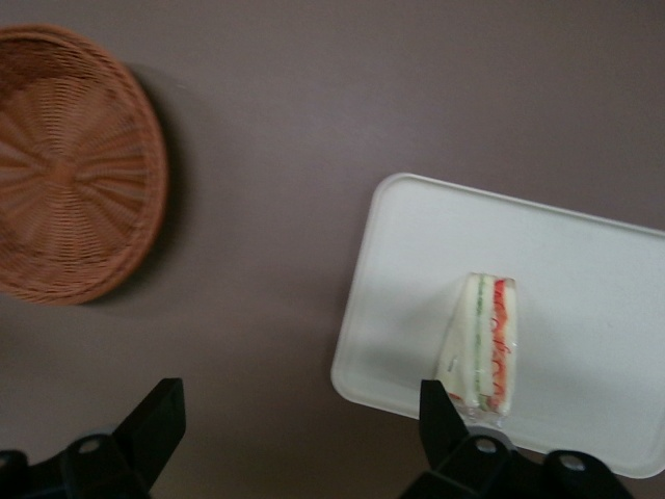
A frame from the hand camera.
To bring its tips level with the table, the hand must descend 28.7 cm.
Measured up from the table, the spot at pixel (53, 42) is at 5.0 cm.
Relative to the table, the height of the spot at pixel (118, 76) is 5.5 cm.
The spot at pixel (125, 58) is 0.0 cm above the table.
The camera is 43.9 cm above the table.
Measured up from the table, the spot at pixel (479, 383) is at 9.0 cm.
